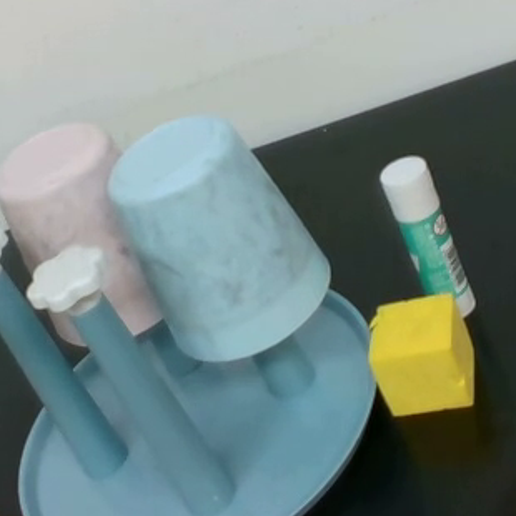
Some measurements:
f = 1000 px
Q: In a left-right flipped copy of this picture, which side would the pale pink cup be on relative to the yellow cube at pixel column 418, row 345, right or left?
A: right
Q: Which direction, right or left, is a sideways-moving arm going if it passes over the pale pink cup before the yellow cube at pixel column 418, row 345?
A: right
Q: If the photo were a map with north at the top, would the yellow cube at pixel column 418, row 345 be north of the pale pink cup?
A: no
